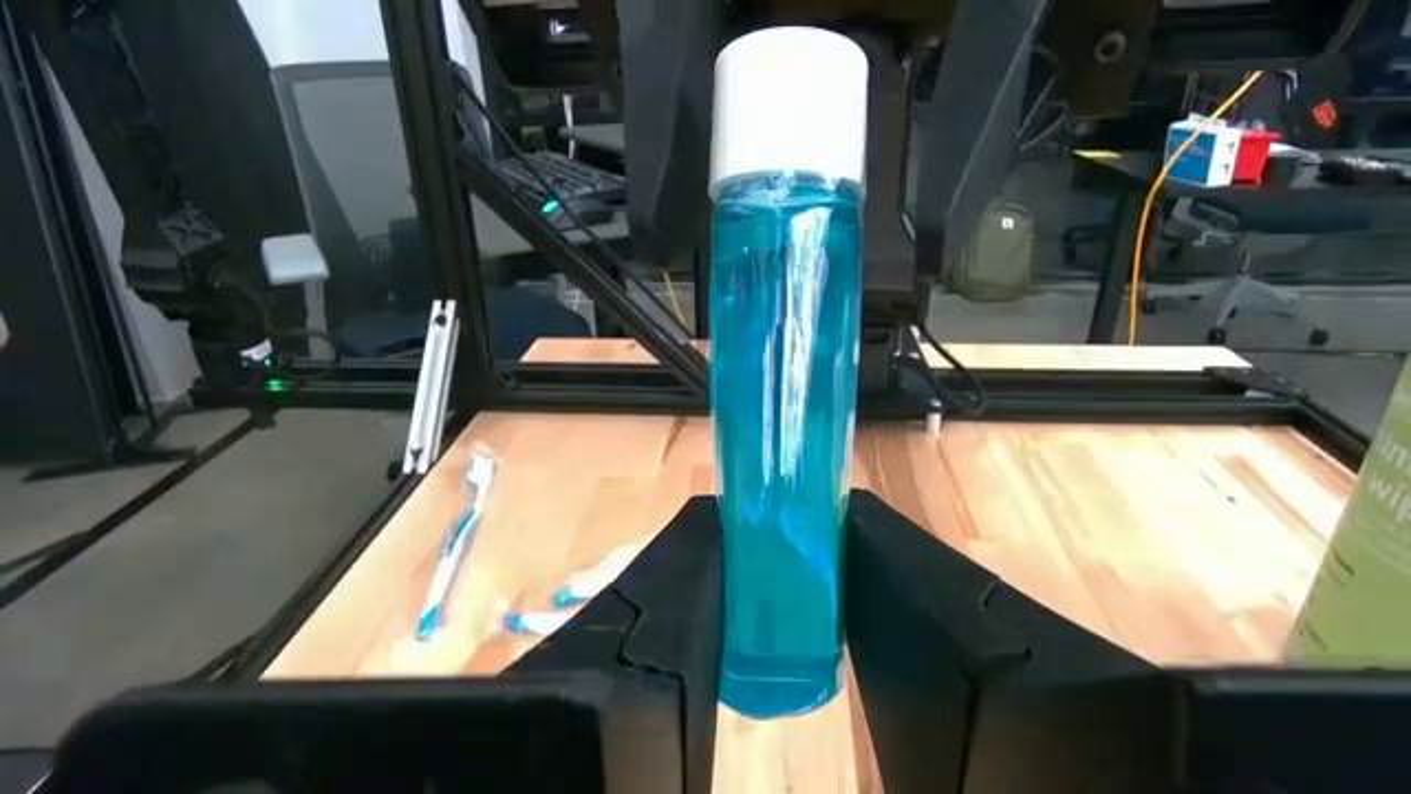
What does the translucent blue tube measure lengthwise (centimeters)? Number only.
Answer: 7.0
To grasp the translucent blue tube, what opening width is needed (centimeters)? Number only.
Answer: 1.8
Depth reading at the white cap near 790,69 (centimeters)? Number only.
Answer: 9.5
